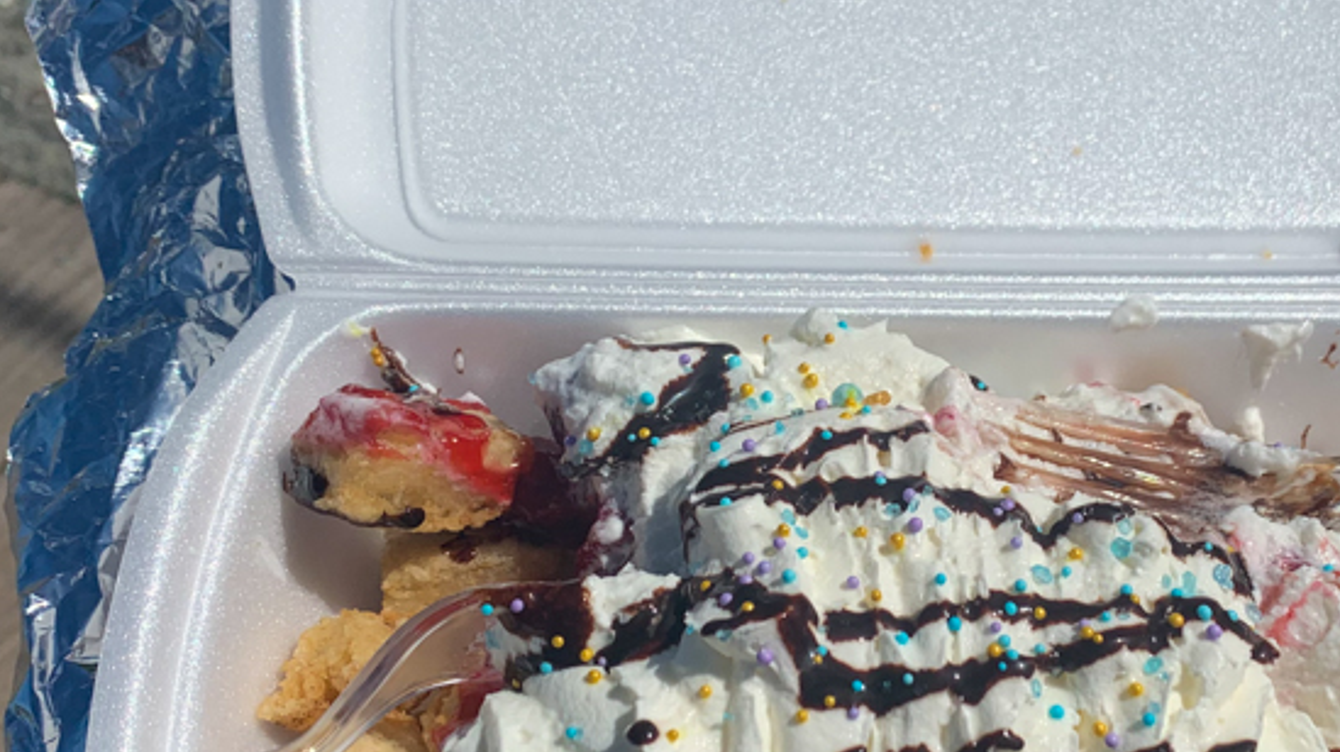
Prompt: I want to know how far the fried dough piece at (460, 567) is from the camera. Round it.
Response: 0.27 m

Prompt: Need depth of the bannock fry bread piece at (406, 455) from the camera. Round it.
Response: 0.26 m

